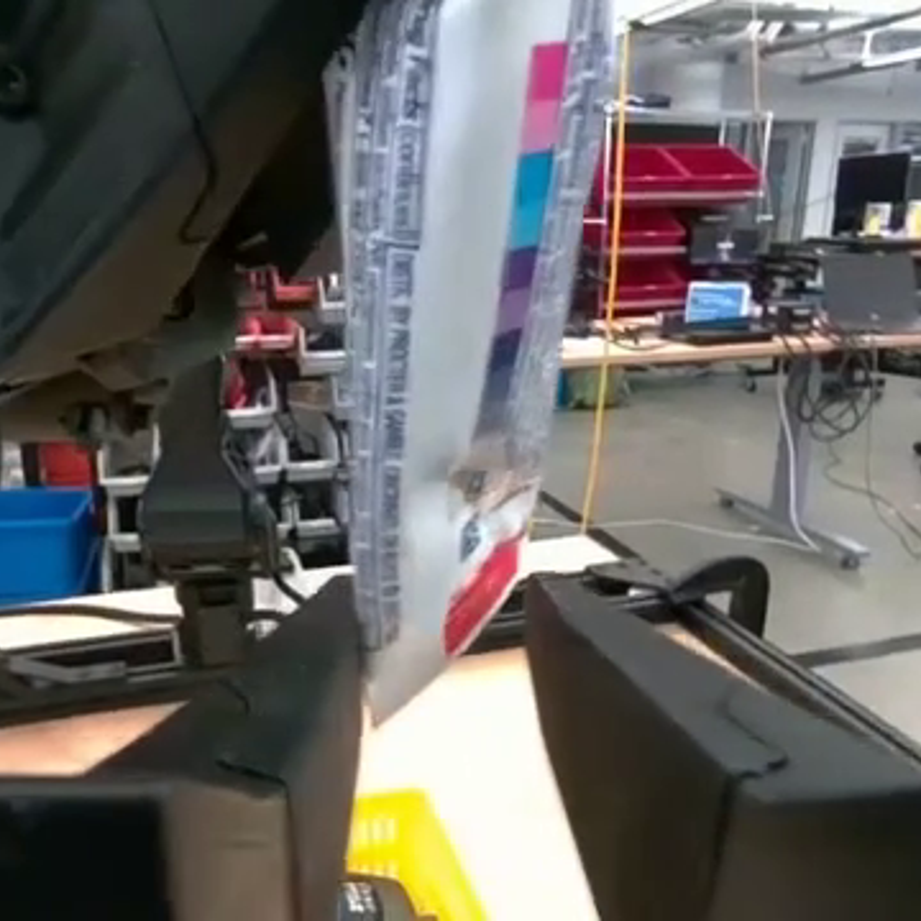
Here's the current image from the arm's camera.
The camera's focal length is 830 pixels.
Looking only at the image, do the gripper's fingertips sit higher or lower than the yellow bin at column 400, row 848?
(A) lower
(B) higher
B
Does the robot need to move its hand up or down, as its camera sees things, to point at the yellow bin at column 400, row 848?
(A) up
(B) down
B
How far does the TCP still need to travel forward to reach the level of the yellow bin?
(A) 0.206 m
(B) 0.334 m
A
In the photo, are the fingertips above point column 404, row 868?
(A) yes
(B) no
A
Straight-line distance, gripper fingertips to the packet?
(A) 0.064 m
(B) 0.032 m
A
